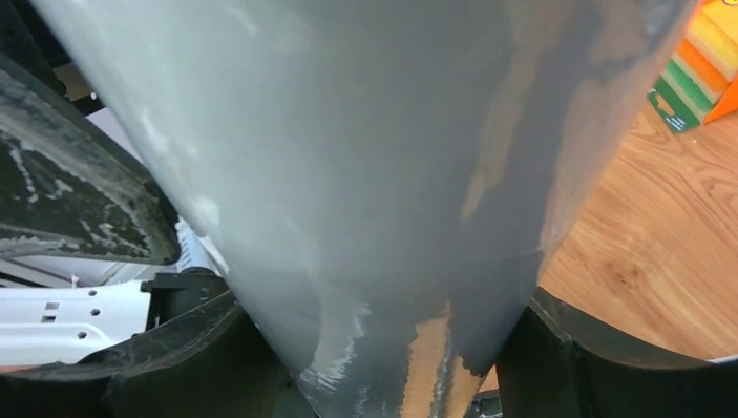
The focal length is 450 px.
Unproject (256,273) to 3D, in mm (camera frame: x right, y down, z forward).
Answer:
(-17, 10, 71)

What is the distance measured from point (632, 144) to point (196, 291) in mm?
400

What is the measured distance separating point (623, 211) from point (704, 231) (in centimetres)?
6.0

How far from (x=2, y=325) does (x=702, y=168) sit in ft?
1.811

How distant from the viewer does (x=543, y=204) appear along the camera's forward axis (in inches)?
2.36

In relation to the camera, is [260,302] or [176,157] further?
[260,302]

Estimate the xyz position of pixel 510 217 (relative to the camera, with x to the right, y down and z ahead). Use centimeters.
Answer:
(1.9, 0.1, 5.9)

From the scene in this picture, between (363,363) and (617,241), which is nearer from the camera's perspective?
(363,363)

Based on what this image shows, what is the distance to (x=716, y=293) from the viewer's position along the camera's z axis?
1.015ft

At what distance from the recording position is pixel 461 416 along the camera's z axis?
5.27 inches

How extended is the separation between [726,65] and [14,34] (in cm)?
42.1

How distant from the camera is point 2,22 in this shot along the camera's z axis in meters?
0.108

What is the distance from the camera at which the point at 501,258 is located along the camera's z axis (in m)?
0.067

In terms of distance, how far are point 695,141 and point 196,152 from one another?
0.433 m

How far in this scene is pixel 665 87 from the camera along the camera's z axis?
39.5cm

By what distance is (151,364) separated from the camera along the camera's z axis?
0.069 m

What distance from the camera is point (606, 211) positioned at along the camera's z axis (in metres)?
0.376

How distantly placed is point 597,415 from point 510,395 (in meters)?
0.052

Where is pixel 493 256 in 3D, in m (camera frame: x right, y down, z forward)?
(0.018, 0.007, 0.065)

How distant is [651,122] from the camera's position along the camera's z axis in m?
0.391

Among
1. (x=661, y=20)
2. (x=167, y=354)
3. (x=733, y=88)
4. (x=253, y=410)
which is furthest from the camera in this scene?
(x=733, y=88)

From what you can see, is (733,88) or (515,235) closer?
(515,235)

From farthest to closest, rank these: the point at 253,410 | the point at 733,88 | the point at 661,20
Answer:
1. the point at 733,88
2. the point at 253,410
3. the point at 661,20
